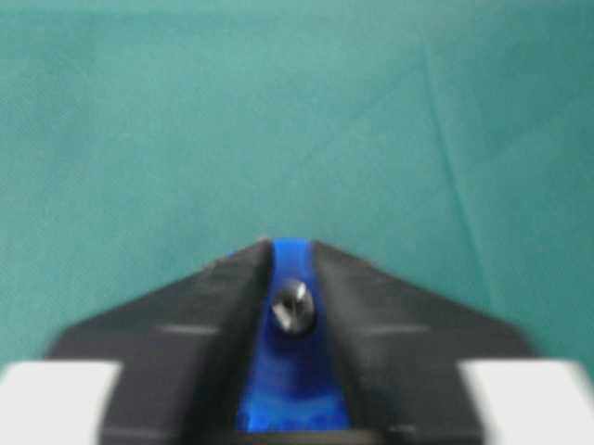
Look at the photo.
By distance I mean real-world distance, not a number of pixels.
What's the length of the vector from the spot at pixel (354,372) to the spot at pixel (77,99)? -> approx. 20.0 centimetres
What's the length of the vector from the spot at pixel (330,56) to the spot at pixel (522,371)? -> approx. 22.9 centimetres
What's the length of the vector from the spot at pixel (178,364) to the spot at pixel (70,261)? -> approx. 15.1 centimetres
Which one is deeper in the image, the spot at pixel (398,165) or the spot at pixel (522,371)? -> the spot at pixel (398,165)
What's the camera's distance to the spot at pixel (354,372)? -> approx. 9.9 centimetres
